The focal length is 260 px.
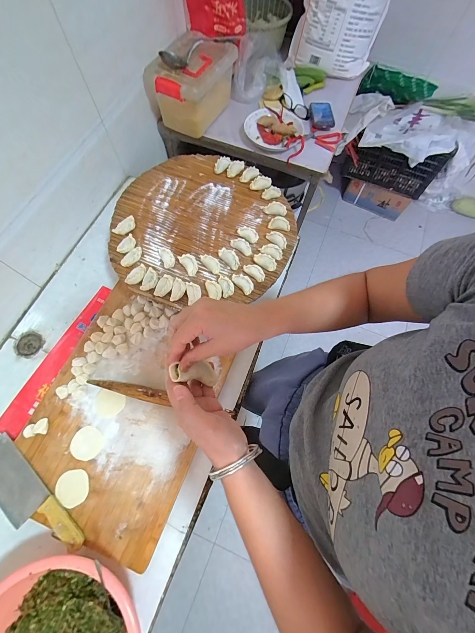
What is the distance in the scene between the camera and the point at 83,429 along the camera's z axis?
1.879 ft

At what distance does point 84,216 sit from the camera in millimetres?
759

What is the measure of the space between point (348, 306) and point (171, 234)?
0.47 m

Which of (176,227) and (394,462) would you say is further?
(176,227)

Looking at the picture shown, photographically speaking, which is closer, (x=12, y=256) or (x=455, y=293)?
(x=455, y=293)

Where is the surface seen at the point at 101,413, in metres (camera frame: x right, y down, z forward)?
(-0.309, 0.221, 0.587)

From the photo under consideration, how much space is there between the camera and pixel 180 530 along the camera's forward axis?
544 millimetres

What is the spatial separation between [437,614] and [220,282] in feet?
1.74

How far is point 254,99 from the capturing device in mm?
960

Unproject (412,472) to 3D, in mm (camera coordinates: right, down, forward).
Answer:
(134, 120, 198)

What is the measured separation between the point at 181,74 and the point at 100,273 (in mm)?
655

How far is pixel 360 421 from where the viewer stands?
255 millimetres

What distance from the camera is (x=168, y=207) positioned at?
681 mm

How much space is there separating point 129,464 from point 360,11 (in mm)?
1508

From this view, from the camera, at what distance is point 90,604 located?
1.523 feet

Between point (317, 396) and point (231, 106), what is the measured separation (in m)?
1.09

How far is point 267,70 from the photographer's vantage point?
3.079 ft

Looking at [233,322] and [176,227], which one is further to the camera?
[176,227]

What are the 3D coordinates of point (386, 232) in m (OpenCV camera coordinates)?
(0.967, -0.544, 1.680)

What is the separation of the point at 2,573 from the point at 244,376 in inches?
24.04

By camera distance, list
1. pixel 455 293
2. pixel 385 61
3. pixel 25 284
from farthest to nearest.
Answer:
1. pixel 385 61
2. pixel 25 284
3. pixel 455 293

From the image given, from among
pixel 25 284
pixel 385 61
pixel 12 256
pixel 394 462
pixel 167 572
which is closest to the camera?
pixel 394 462

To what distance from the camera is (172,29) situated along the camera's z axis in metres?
0.85
